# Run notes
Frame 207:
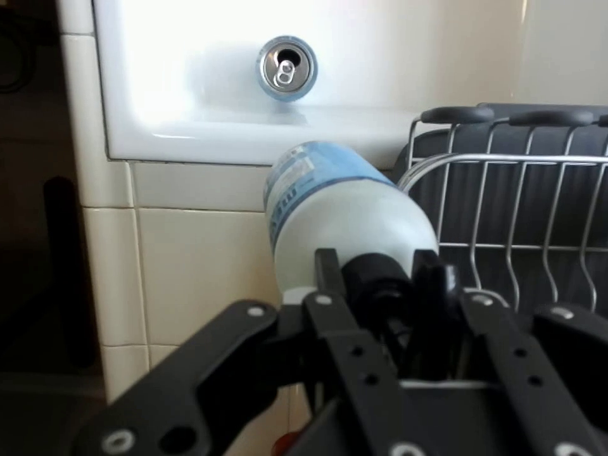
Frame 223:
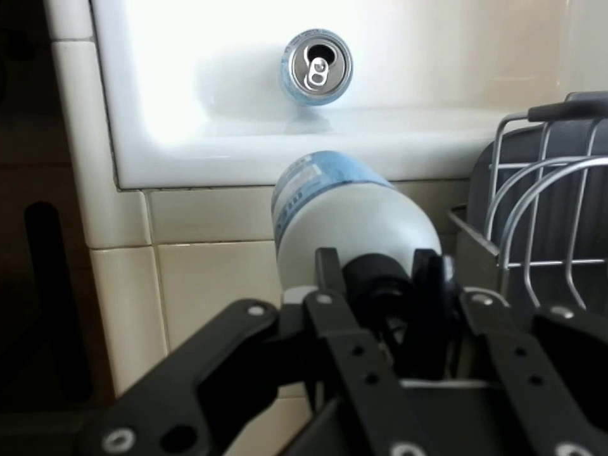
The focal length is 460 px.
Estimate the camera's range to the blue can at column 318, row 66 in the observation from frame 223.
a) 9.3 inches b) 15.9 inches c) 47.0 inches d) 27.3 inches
b)

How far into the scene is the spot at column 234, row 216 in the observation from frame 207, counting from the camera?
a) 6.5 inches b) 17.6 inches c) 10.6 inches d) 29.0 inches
b)

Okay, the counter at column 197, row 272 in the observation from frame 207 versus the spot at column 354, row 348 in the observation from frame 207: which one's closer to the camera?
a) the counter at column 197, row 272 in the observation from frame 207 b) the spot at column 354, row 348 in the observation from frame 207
b)

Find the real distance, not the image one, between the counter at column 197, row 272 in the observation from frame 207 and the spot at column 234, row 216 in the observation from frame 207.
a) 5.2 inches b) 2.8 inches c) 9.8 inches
b)

